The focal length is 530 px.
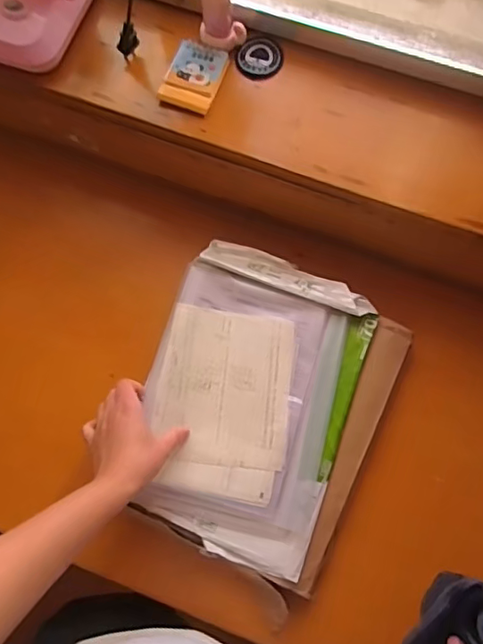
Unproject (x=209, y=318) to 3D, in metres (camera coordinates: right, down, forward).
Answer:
(-0.039, -0.004, 0.648)

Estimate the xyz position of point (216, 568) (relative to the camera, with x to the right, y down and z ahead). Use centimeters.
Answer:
(-3.0, 29.7, 63.3)

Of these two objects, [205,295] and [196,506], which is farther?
[205,295]

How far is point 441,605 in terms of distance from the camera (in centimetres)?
45.1

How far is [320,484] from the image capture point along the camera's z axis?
0.588 metres

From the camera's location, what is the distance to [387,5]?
2.376ft

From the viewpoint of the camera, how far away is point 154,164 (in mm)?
686

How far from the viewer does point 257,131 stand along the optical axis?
640mm

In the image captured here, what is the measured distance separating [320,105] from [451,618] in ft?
1.827

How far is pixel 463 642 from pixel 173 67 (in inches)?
26.55

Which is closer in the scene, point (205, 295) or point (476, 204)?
point (476, 204)

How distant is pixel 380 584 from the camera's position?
572 mm

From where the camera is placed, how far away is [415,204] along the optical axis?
23.95 inches

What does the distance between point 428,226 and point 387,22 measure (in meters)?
0.253

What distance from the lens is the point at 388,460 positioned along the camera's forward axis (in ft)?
2.102

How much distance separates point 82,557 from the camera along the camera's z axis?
2.028ft

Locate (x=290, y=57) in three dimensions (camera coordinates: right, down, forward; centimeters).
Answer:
(6.1, -32.6, 65.7)

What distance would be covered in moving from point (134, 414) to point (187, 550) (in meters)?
0.214

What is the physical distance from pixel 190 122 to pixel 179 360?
0.287 meters
